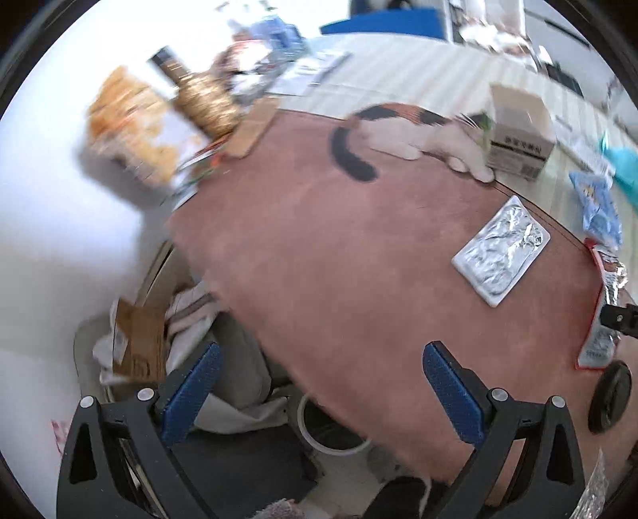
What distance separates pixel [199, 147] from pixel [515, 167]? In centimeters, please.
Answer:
That's roughly 52.2 cm.
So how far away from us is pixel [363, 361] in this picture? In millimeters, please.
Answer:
Roughly 222 mm from the viewpoint.
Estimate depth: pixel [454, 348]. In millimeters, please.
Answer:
Depth: 196 mm.
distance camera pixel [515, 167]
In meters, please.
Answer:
Roughly 0.205 m.
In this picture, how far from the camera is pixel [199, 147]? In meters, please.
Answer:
Looks like 0.397 m.
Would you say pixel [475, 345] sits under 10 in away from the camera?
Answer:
yes
